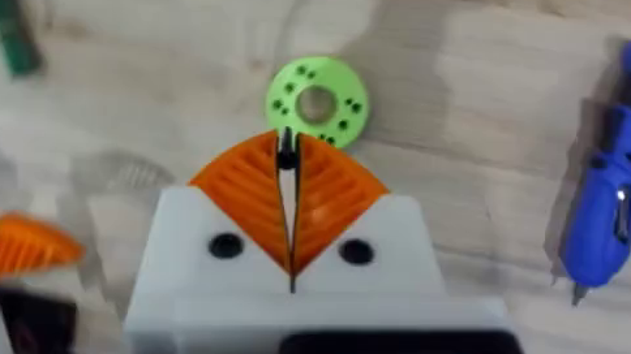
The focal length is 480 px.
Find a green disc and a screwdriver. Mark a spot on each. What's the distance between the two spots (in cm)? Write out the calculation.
Green disc: at (316, 98), depth ≈ 43.5 cm
Screwdriver: at (619, 182), depth ≈ 38.7 cm
Offset across the image ≈ 25.3 cm
Depth offset = 43.5 - 38.7 = 4.8 cm
Total distance = √(offset across the image² + depth offset²) = √(25.3² + 4.8²) = 25.8 cm
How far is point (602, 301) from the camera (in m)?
0.451
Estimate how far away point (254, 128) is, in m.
0.450
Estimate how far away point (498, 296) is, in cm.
46.0
